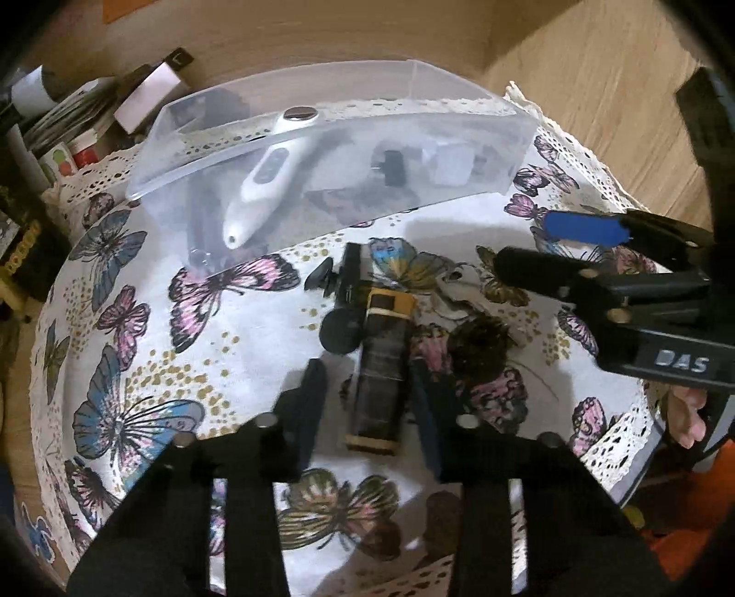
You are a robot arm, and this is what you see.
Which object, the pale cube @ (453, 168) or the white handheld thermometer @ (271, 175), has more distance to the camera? pale cube
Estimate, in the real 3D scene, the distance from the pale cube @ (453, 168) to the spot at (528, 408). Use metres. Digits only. 0.151
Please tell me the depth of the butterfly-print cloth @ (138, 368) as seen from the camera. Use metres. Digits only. 0.111
